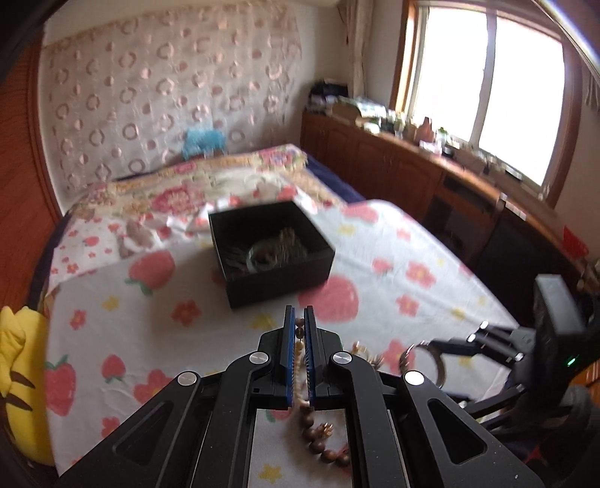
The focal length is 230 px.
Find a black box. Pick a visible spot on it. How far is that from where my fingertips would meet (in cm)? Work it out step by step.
Where the fingertips would meet: at (299, 315), depth ≈ 13.1 cm
Black box: at (238, 228), depth ≈ 32.1 cm
Forward = object depth − fingertip depth = 32.1 − 13.1 = 19.0 cm
Right of the fingertips ≈ -8.7 cm
Down from the fingertips ≈ -7.4 cm
Total distance = √(forward² + right² + down²) = √(19.0² + (-8.7)² + (-7.4)²) = 22.2 cm
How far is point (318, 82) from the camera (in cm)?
173.5
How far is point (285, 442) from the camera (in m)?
0.15
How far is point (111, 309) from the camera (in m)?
0.22
